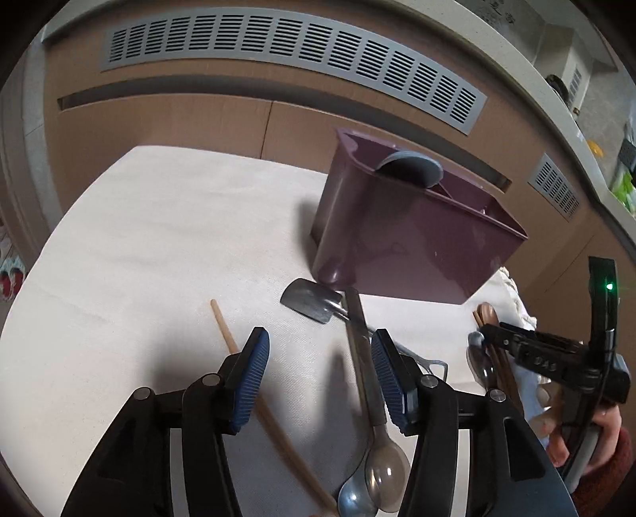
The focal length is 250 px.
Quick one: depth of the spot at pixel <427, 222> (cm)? Close to 15.1 cm.
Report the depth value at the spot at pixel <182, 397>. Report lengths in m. Looks like 0.064 m.
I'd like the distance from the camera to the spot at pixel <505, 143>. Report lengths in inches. It's about 11.3 in away.
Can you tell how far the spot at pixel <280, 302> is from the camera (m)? Maybe 0.177 m.
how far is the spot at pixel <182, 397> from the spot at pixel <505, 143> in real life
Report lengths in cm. My estimate is 50.0 cm.
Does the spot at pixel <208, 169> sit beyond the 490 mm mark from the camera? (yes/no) No.
